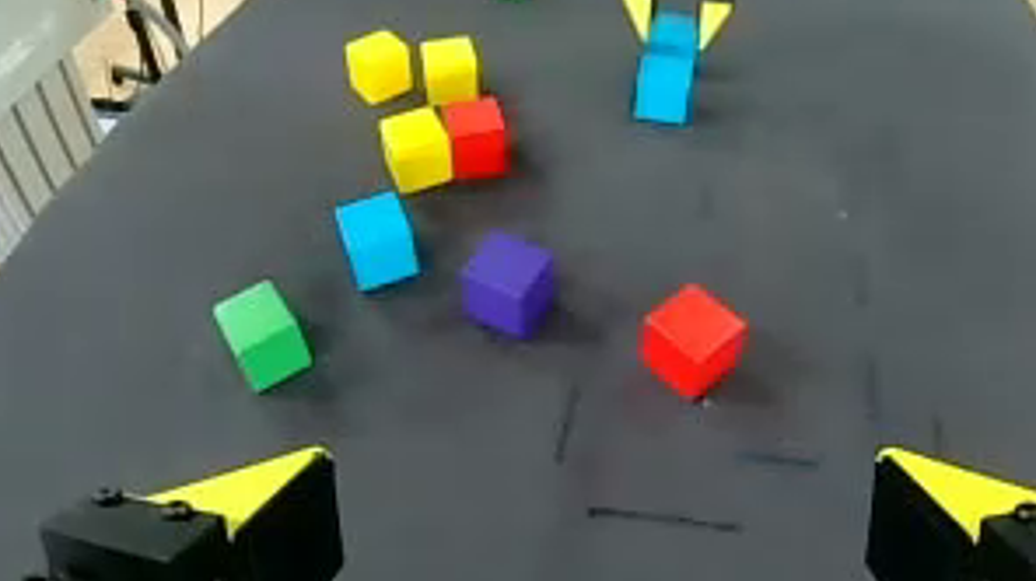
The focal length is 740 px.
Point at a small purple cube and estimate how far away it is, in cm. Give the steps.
Position in the image: (512, 278)
Edges: (488, 327), (528, 245)
Size in pixels = √((528 - 488)² + (327 - 245)²) = 91 px
Physical size ≈ 4.0 cm
Depth = focal length × physical size / size in pixels = 740 × 4.0 / 91 = 32.5 cm
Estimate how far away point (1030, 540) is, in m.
0.069
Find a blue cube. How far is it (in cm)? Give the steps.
Position in the image: (379, 236)
Edges: (366, 202), (392, 282)
Size in pixels = √((392 - 366)² + (282 - 202)²) = 84 px
Physical size ≈ 3.8 cm
Depth = focal length × physical size / size in pixels = 740 × 3.8 / 84 = 33.5 cm
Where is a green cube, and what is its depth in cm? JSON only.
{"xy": [253, 316], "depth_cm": 27.5}
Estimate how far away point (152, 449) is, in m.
0.253
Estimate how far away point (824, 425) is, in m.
0.290
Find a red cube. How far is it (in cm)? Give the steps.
Position in the image: (691, 341)
Edges: (658, 375), (725, 308)
Size in pixels = √((725 - 658)² + (375 - 308)²) = 95 px
Physical size ≈ 3.9 cm
Depth = focal length × physical size / size in pixels = 740 × 3.9 / 95 = 30.4 cm
